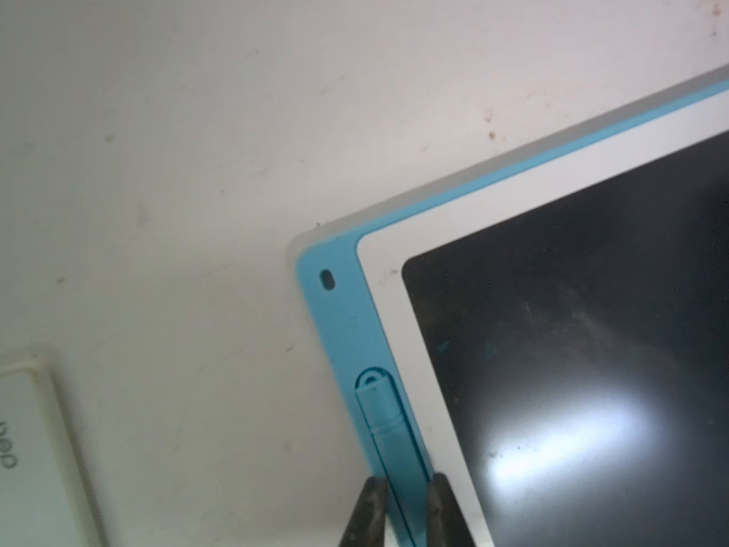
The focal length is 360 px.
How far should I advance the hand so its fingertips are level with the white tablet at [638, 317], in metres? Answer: It's 0.017 m.
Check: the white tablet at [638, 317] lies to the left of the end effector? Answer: no
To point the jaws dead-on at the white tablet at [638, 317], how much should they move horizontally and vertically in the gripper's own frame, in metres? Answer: Shift 0.059 m to the right and 0.040 m up.
